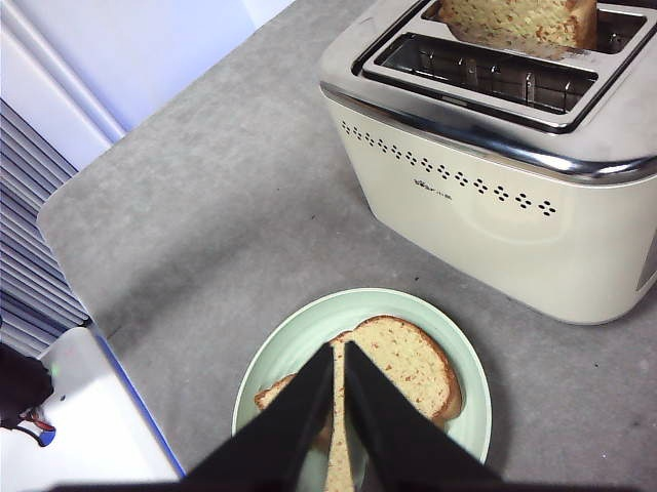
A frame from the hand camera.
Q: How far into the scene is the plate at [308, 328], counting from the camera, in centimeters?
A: approx. 41.2 centimetres
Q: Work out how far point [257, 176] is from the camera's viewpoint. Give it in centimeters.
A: approx. 58.9 centimetres
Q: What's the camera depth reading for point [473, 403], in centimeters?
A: approx. 34.4 centimetres
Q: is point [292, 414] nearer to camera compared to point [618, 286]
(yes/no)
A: yes
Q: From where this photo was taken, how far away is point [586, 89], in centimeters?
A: approx. 25.9 centimetres
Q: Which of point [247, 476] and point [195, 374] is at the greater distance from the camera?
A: point [195, 374]
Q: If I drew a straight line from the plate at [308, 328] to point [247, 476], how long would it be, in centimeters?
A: approx. 34.8 centimetres
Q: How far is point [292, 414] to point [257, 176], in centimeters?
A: approx. 52.8 centimetres
